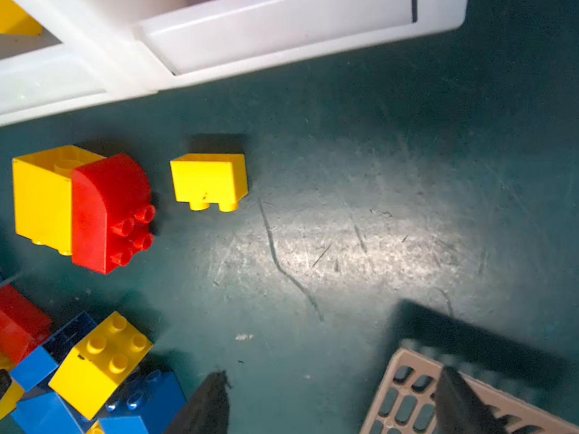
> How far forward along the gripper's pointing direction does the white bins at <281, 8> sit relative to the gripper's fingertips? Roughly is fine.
3in forward.
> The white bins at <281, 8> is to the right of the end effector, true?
No
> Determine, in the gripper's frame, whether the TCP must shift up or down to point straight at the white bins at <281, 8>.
Up.
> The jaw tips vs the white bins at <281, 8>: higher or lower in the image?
Lower.
